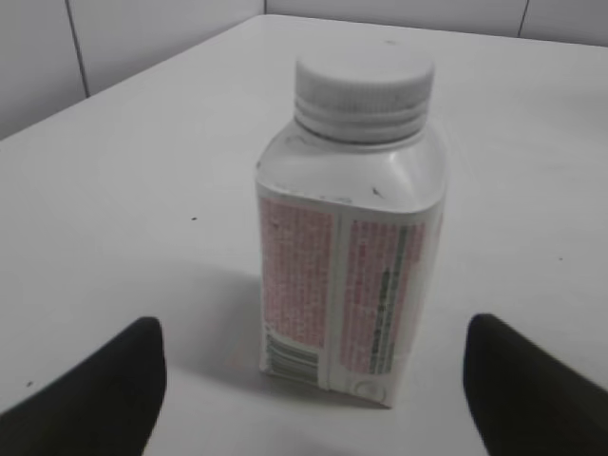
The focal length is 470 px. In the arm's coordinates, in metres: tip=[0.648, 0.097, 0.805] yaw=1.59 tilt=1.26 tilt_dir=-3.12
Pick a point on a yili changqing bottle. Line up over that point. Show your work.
Yili changqing bottle: at (351, 275)
Going straight down, the gripper lands: below the picture
Error right in the picture: about 0.013 m
Error up in the picture: about 0.035 m
Picture right, in the arm's axes = (cos(yaw), sin(yaw)) = (cos(1.59), sin(1.59)) = (-0.019, 1.000)
Picture up, in the arm's axes = (-sin(yaw), cos(yaw)) = (-1.000, -0.019)
Move = error right * picture right + error up * picture up = 0.013 * (-0.019, 1.000) + 0.035 * (-1.000, -0.019) = (-0.035, 0.012) m
Target = tip + move = (0.648, 0.097) + (-0.035, 0.012) = (0.613, 0.109) m
Distance to move = sqrt((-0.035)^2 + 0.012^2) = 0.037 m
Lined up before moving (within 0.02 m)? 0.037 >= 0.02, so no
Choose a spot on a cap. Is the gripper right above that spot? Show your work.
Cap: at (365, 88)
Going straight down, the gripper lands: below the picture
Error right in the picture: about 0.014 m
Error up in the picture: about 0.057 m
Picture right, in the arm's axes = (cos(yaw), sin(yaw)) = (cos(1.59), sin(1.59)) = (-0.019, 1.000)
Picture up, in the arm's axes = (-sin(yaw), cos(yaw)) = (-1.000, -0.019)
Move = error right * picture right + error up * picture up = 0.014 * (-0.019, 1.000) + 0.057 * (-1.000, -0.019) = (-0.057, 0.013) m
Target = tip + move = (0.648, 0.097) + (-0.057, 0.013) = (0.591, 0.110) m
Distance to move = sqrt((-0.057)^2 + 0.013^2) = 0.058 m
Lined up (within 0.02 m)? 0.058 >= 0.02, so no
